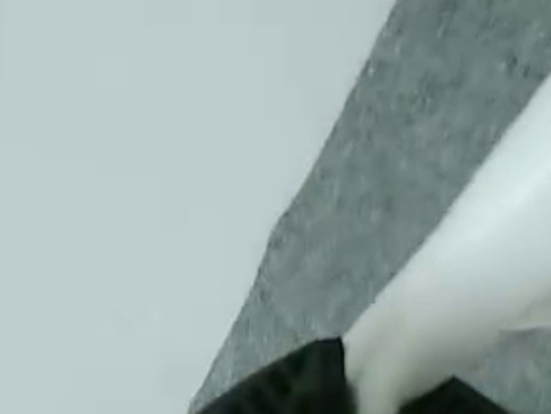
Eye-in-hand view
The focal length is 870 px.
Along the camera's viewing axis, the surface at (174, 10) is 33 cm out.
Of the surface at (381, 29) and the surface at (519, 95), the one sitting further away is the surface at (381, 29).
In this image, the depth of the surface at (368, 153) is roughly 36 cm.
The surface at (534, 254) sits 11 cm from the camera.
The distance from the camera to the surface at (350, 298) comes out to 35 cm.
